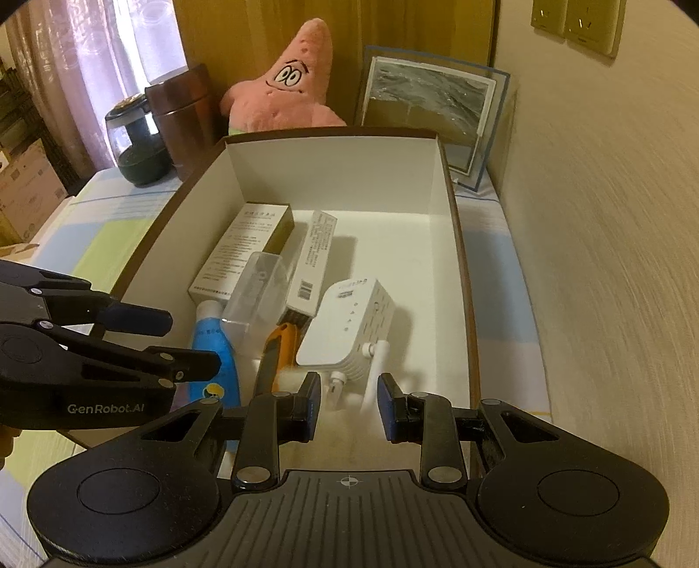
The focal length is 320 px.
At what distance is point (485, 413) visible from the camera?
8.0cm

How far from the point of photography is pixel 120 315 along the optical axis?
0.166m

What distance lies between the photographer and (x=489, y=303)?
31.5 cm

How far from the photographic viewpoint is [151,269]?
0.239 m

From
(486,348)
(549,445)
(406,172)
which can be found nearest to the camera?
(549,445)

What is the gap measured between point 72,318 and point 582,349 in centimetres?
35.1

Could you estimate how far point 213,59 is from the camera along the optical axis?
0.399 metres

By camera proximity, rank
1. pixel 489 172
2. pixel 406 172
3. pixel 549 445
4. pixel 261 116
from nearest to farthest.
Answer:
pixel 549 445
pixel 406 172
pixel 261 116
pixel 489 172

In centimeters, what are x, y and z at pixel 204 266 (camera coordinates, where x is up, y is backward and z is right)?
(3.7, -31.3, -14.8)

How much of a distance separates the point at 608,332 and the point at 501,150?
0.327m

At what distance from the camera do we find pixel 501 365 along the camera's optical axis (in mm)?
274

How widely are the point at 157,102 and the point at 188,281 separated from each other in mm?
330

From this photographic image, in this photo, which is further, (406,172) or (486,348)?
(406,172)

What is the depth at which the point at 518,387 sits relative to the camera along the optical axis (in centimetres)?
25.9

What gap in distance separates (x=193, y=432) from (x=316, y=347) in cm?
17.9

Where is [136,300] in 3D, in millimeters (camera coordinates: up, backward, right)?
(2, -222, -168)

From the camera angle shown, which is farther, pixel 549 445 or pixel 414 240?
pixel 414 240

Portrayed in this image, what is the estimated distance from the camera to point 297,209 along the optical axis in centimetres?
40.4

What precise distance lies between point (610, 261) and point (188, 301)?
368mm

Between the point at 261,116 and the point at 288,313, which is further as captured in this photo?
the point at 261,116

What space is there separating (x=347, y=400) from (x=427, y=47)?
49.3 cm

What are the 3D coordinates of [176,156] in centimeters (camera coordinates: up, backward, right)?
(24.3, -45.2, -28.6)

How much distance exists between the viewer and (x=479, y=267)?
34.2 centimetres
